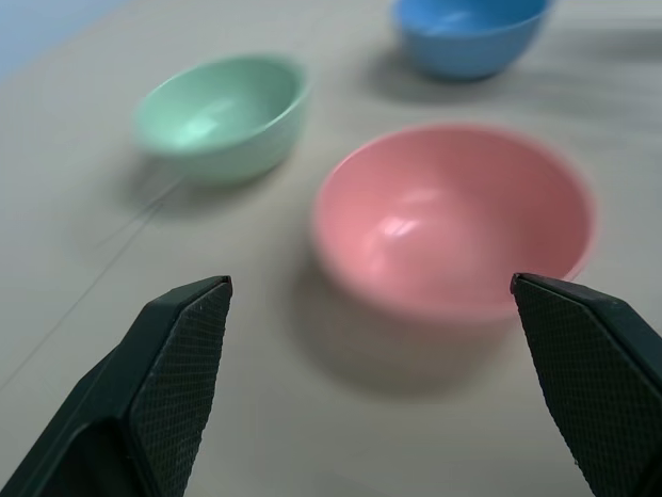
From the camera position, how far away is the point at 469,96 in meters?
0.335

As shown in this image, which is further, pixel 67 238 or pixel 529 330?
pixel 67 238

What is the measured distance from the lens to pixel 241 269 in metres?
0.262

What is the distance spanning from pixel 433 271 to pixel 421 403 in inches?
2.89

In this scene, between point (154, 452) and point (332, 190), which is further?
point (332, 190)

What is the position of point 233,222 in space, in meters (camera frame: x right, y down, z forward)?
(-0.067, -0.018, 0.291)

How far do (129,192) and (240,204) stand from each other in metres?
0.106

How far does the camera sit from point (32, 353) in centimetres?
25.4

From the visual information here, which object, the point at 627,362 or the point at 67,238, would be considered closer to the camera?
the point at 627,362

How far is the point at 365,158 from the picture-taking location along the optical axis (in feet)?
0.805

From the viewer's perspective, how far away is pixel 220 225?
29.2cm

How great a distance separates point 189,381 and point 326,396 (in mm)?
137

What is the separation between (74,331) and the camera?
0.259 metres

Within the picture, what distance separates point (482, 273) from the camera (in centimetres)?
22.5

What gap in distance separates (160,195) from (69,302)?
0.333ft

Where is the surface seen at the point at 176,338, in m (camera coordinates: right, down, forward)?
(-0.026, 0.015, 0.070)

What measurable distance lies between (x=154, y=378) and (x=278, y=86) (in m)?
0.320

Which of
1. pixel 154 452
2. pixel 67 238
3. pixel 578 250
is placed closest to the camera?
pixel 154 452

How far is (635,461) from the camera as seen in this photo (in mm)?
61

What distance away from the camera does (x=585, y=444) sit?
0.072 m

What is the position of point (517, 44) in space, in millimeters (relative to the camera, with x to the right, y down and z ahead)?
(145, -159, 323)

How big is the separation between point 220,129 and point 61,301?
180mm

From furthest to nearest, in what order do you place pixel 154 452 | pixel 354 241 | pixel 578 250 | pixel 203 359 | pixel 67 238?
pixel 67 238, pixel 354 241, pixel 578 250, pixel 203 359, pixel 154 452
